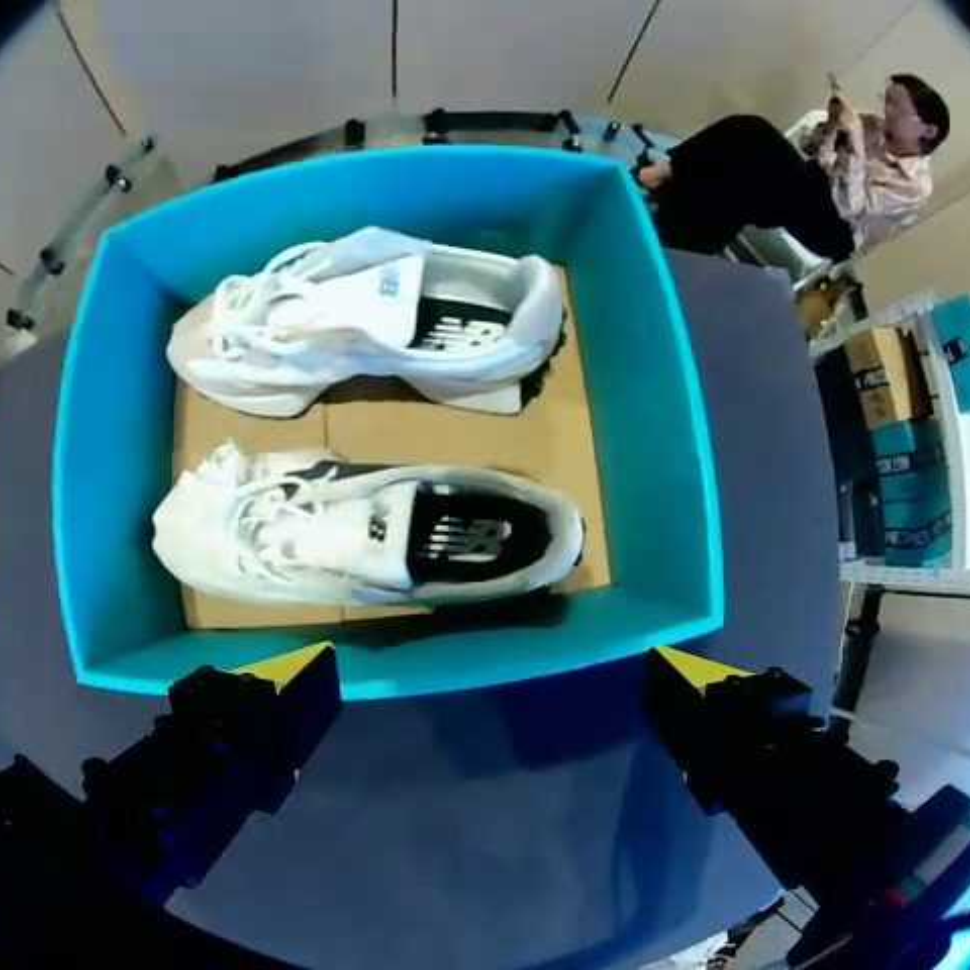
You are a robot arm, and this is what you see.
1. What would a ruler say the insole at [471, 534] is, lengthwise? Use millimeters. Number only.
70
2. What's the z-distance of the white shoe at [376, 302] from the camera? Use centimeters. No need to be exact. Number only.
21
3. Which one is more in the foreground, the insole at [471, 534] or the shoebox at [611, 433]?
insole
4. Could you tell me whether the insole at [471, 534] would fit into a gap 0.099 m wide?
Yes
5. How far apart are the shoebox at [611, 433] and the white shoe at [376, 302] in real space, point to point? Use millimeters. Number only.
186
